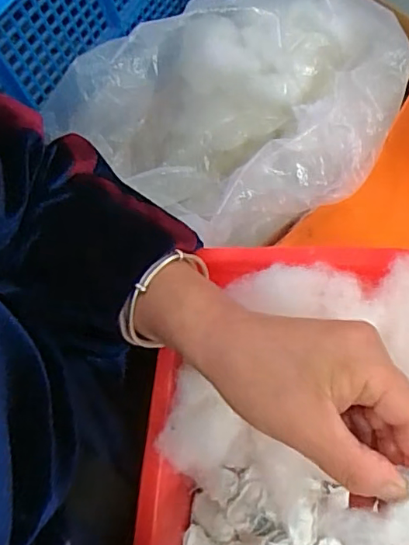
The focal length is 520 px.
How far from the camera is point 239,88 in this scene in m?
0.68

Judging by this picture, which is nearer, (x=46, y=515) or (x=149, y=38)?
(x=46, y=515)

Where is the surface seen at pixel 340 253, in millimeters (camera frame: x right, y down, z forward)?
(101, -16, 372)

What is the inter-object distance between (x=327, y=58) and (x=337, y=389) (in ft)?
1.81

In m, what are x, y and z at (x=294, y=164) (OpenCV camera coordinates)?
(0.110, -0.131, 0.604)

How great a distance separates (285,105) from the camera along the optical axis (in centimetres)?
68.9

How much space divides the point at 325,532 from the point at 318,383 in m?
0.20

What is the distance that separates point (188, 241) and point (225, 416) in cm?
12.2

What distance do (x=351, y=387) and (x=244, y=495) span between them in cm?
20.7

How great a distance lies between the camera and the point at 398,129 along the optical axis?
573 millimetres

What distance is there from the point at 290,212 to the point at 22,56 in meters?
0.34

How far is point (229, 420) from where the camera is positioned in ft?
1.20

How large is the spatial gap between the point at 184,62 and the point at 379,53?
24.3 cm

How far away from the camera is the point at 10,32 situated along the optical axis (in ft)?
1.81

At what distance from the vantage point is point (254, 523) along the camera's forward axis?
0.41 meters

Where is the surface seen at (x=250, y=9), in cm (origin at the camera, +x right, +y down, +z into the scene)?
(5.8, -32.8, 60.8)

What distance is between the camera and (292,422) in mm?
267

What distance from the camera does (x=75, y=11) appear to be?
607 millimetres

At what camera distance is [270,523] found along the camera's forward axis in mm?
414
